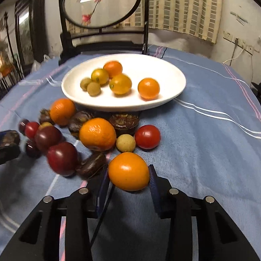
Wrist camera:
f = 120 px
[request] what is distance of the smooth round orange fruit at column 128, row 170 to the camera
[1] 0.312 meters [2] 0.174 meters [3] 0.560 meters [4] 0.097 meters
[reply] [4] 0.097 meters
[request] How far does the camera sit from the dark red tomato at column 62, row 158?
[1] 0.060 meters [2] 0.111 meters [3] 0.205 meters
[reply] [2] 0.111 meters
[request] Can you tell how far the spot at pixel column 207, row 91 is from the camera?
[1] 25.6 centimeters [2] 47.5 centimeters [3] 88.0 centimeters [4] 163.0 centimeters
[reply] [1] 25.6 centimeters
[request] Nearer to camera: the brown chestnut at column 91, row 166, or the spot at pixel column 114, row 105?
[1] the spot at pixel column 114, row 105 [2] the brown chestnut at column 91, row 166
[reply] [2] the brown chestnut at column 91, row 166
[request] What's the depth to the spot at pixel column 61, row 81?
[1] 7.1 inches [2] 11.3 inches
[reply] [2] 11.3 inches
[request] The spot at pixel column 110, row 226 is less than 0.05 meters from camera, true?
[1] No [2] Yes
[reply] [1] No
